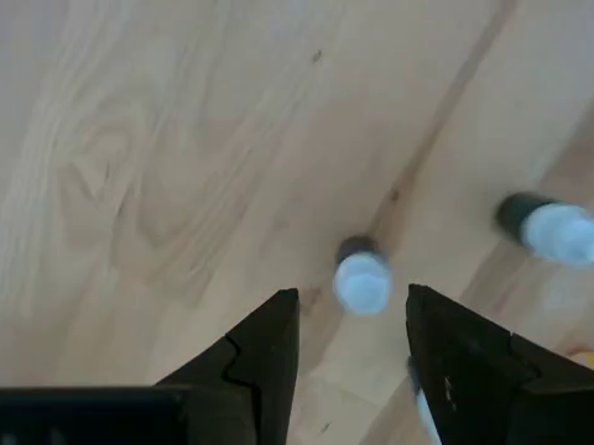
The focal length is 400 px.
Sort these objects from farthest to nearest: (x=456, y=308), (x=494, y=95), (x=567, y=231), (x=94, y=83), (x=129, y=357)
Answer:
(x=129, y=357)
(x=94, y=83)
(x=494, y=95)
(x=567, y=231)
(x=456, y=308)

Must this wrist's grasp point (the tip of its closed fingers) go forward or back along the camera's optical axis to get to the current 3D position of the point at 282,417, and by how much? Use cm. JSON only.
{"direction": "back", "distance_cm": 2.8}

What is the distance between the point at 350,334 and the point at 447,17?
0.126 metres

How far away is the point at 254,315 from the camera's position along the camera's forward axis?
0.086 metres

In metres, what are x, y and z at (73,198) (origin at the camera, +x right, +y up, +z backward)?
(-0.095, 0.010, -0.174)

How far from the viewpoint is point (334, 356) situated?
17.2 centimetres

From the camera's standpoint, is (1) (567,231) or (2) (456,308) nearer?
(2) (456,308)

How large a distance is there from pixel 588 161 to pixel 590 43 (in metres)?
0.041

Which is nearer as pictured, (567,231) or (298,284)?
(567,231)

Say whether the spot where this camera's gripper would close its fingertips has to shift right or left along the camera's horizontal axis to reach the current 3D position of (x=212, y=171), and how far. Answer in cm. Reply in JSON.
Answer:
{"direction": "left", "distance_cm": 4.8}

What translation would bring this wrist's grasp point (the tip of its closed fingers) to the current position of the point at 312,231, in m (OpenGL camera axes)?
(-0.008, 0.017, -0.051)

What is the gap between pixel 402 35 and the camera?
0.140 m

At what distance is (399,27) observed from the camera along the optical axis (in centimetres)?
14.0

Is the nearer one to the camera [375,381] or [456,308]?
[456,308]

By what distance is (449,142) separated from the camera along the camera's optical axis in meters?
0.146

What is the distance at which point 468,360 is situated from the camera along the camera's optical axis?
0.070 m

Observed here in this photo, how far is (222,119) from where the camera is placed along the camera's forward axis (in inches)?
6.06

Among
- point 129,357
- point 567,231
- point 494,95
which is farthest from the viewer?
point 129,357

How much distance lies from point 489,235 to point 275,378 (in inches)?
4.53

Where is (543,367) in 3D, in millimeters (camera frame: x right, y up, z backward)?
(38, -22, -60)

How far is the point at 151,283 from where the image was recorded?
0.584ft

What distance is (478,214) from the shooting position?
0.151 metres

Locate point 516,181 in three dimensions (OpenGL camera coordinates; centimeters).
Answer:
(8.2, 1.6, -14.6)

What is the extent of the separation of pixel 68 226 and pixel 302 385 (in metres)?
0.124

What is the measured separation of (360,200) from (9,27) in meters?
0.153

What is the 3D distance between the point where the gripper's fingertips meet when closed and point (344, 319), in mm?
62

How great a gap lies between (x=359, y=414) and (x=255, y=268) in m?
0.081
